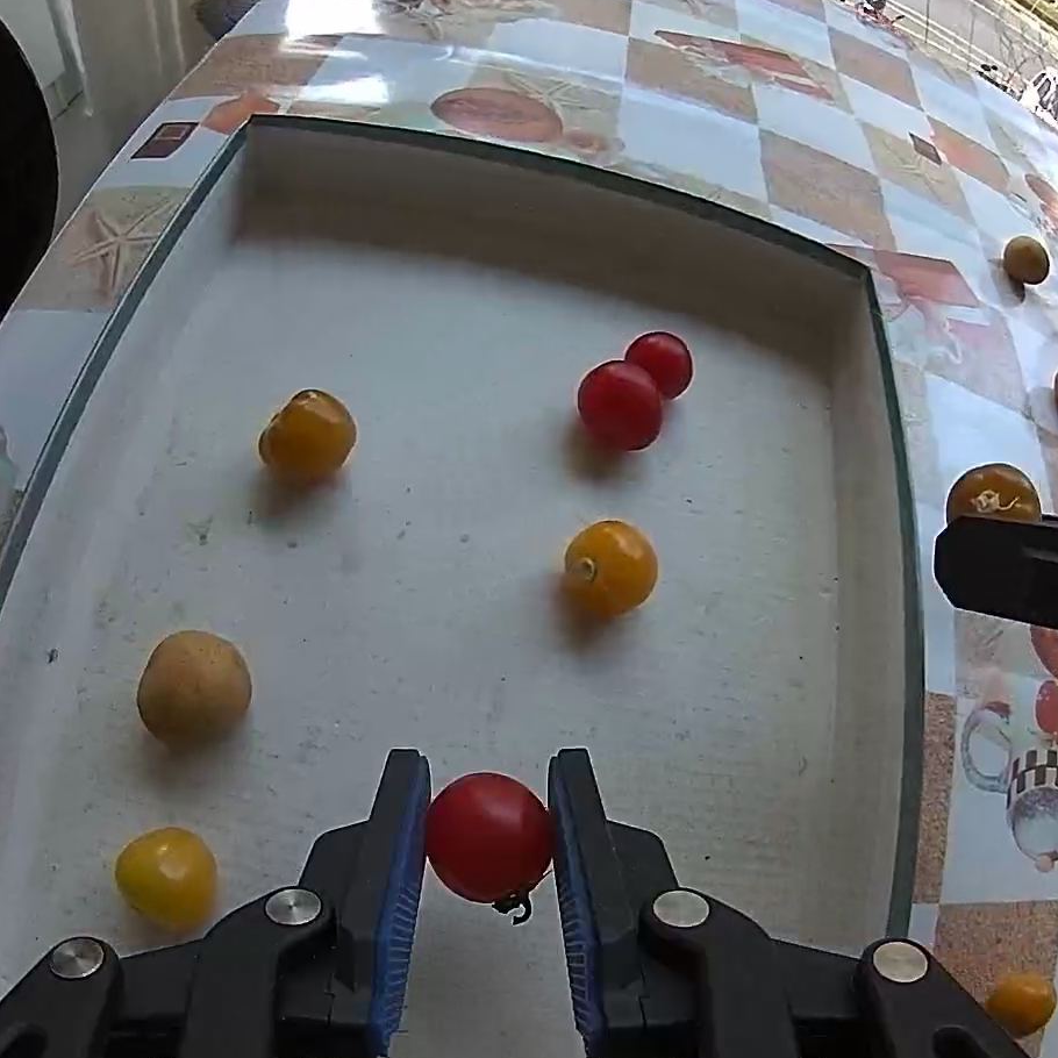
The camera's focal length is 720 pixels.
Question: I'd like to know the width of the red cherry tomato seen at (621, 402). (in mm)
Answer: 22 millimeters

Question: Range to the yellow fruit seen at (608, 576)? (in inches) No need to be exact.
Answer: 6 inches

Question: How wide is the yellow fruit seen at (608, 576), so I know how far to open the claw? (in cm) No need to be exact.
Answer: 2 centimeters

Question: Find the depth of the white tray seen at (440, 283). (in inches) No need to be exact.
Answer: 8 inches

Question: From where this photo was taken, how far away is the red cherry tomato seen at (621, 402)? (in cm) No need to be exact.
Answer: 18 centimeters

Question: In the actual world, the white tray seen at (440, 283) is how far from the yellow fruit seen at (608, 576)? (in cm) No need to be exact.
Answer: 11 centimeters

